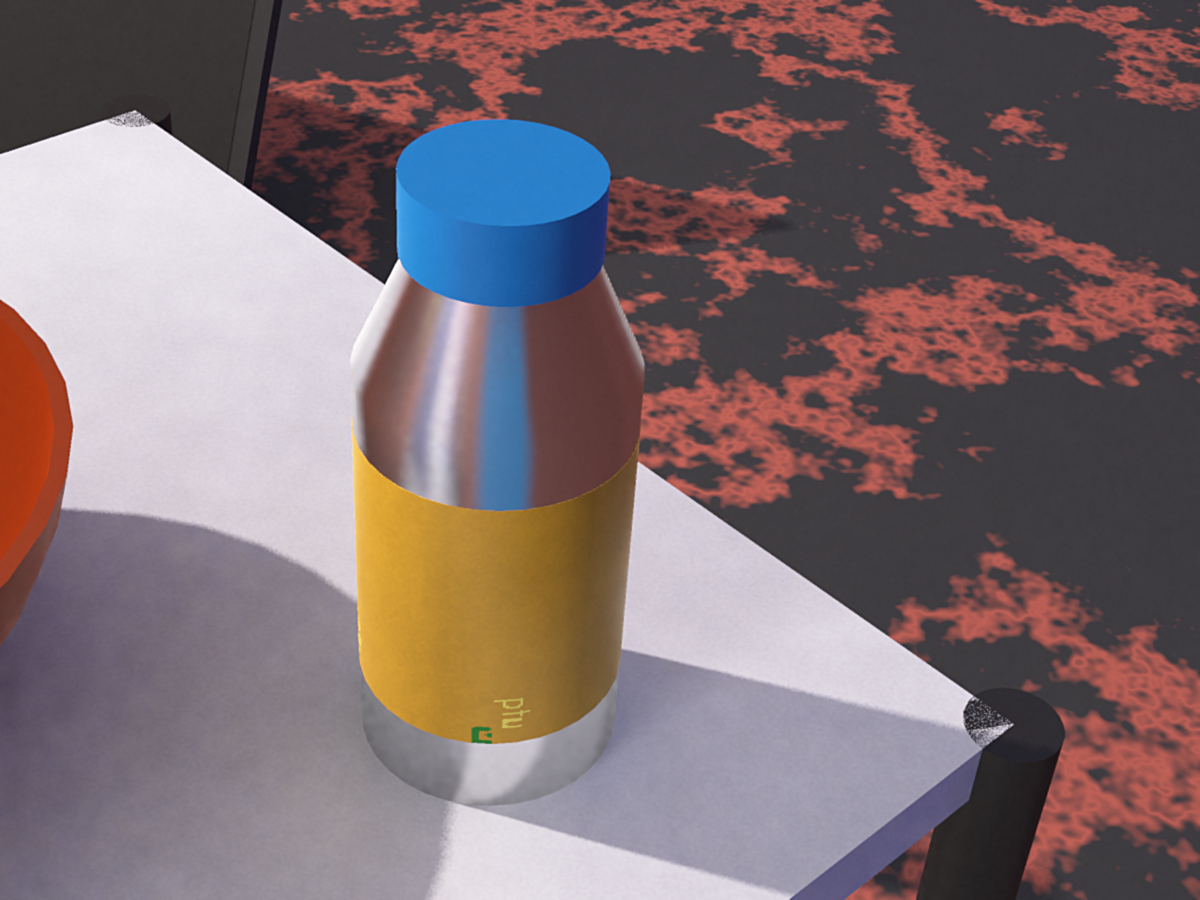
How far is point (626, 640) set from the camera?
342 millimetres

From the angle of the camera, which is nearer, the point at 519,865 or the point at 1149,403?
the point at 519,865

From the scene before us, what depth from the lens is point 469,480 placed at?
266mm

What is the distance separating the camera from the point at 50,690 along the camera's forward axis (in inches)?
12.73

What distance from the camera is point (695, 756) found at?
1.049ft

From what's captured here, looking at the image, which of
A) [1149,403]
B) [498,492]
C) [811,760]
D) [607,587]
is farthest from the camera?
[1149,403]

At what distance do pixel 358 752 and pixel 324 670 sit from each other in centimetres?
2.1

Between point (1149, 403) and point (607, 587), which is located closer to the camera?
point (607, 587)

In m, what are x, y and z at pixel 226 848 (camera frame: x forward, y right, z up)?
(0.298, -0.060, -0.064)

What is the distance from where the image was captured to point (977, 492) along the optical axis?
770 mm

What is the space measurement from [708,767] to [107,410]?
15.3cm

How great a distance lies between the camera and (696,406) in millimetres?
806

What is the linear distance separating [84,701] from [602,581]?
9.9 cm

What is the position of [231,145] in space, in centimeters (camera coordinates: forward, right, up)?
(83.0, -16.5, 13.6)

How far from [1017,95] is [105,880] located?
34.41 inches

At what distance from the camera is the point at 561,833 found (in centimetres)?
30.5

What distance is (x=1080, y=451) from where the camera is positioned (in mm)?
797
